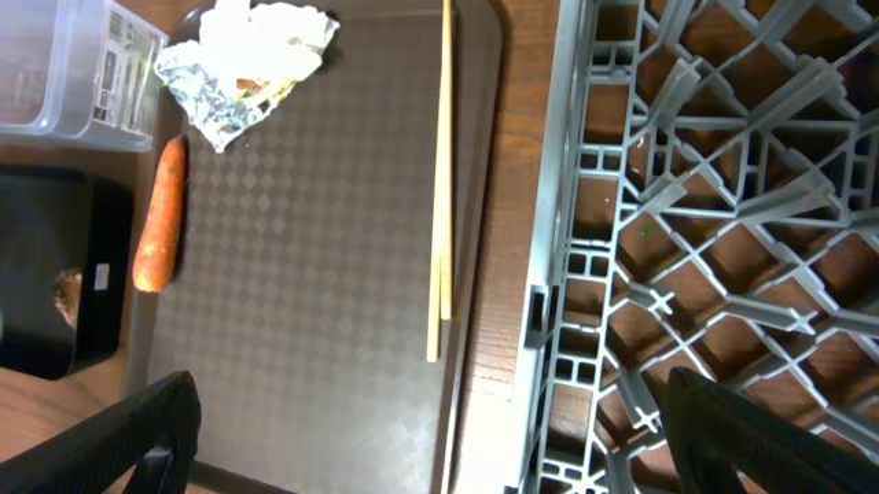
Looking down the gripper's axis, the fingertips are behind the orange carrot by 262mm.
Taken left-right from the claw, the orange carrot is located 234mm to the left.
